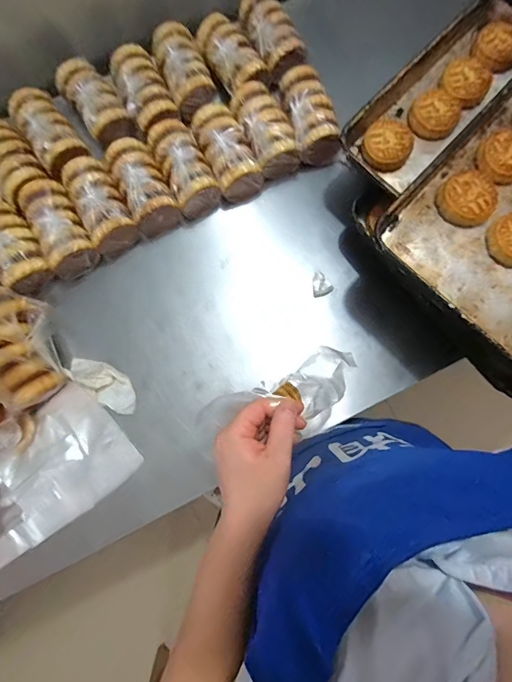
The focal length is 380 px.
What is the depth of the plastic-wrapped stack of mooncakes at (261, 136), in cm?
66.9
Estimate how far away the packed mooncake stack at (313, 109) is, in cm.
67.7
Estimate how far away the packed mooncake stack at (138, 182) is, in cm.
65.1
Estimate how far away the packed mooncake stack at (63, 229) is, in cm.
63.3
